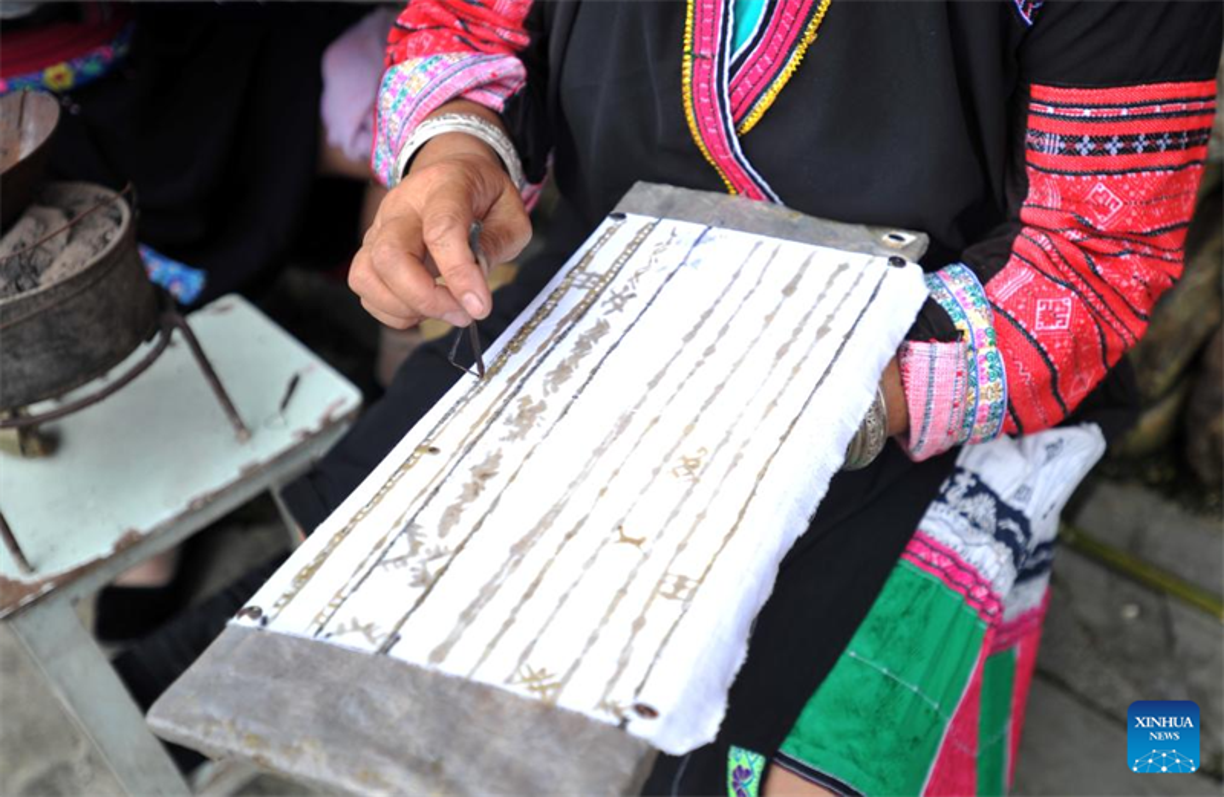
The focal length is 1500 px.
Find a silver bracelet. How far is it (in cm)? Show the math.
Pixel: (461, 127)
Opposite edges: (406, 141), (513, 147)
Size in the image = √((513 − 406)² + (147 − 141)²) = 107 px
True size ≈ 7.0 cm
Depth = focal length × true size / size in the image = 1500 × 7.0 / 107 = 98.1 cm
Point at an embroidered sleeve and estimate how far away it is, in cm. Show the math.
Pixel: (1064, 265)
Opposite edges: (923, 458), (1186, 81)
Size in the image = √((1186 − 923)² + (458 − 81)²) = 460 px
True size ≈ 27.2 cm
Depth = focal length × true size / size in the image = 1500 × 27.2 / 460 = 88.7 cm
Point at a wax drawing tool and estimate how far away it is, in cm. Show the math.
Pixel: (472, 325)
Opposite edges: (468, 372), (478, 222)
Size in the image = √((478 − 468)² + (372 − 222)²) = 150 px
True size ≈ 8.6 cm
Depth = focal length × true size / size in the image = 1500 × 8.6 / 150 = 86.0 cm
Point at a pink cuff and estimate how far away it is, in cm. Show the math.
Pixel: (955, 370)
Opposite edges: (946, 450), (966, 266)
Size in the image = √((966 − 946)² + (450 − 266)²) = 185 px
True size ≈ 10.9 cm
Depth = focal length × true size / size in the image = 1500 × 10.9 / 185 = 88.4 cm
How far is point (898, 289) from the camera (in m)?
0.867
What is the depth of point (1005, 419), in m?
0.906
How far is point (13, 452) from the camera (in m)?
1.153
